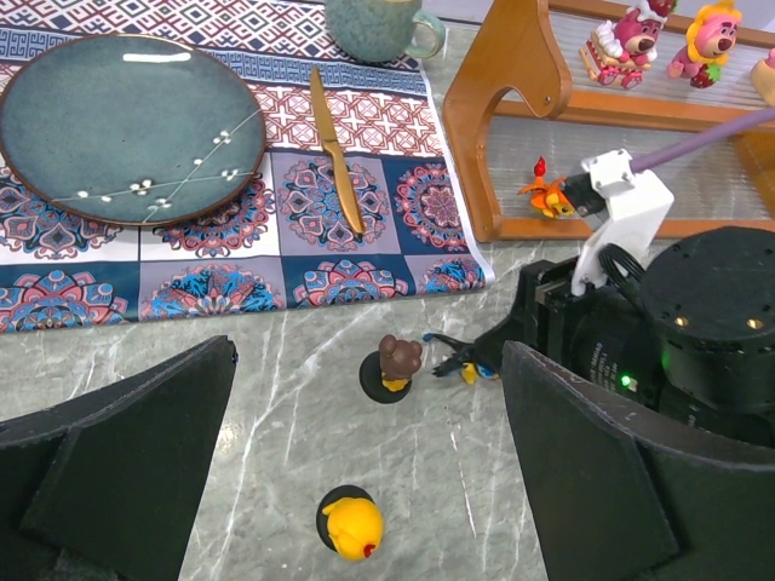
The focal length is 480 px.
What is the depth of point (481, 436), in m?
0.414
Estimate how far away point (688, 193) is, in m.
0.631
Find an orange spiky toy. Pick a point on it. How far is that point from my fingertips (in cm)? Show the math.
Where the fingertips would meet: at (366, 350), depth ≈ 14.9 cm
Orange spiky toy: at (547, 200), depth ≈ 47.4 cm
Ahead = object depth - fingertip depth = 47.4 - 14.9 = 32.5 cm
Right of the fingertips ≈ 16.9 cm
Down from the fingertips ≈ -11.1 cm
Distance = √(ahead² + right² + down²) = √(32.5² + 16.9² + (-11.1)²) = 38.3 cm
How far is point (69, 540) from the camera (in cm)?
7.3
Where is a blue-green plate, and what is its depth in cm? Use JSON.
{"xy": [133, 130], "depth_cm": 42.6}
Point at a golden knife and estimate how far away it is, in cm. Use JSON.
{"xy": [323, 121], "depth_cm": 49.9}
